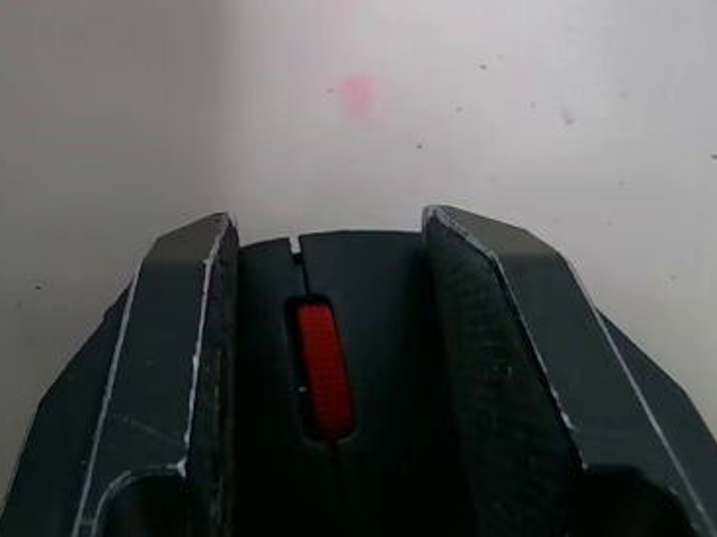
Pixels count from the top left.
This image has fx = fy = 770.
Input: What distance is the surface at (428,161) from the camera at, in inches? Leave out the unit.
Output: 4.6
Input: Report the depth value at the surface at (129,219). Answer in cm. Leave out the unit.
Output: 11.1
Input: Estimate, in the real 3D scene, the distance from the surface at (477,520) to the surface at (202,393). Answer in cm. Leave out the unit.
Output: 3.6
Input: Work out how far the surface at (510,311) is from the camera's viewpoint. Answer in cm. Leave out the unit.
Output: 7.2
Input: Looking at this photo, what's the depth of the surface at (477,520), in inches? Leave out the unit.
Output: 3.4
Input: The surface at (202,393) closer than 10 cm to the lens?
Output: yes
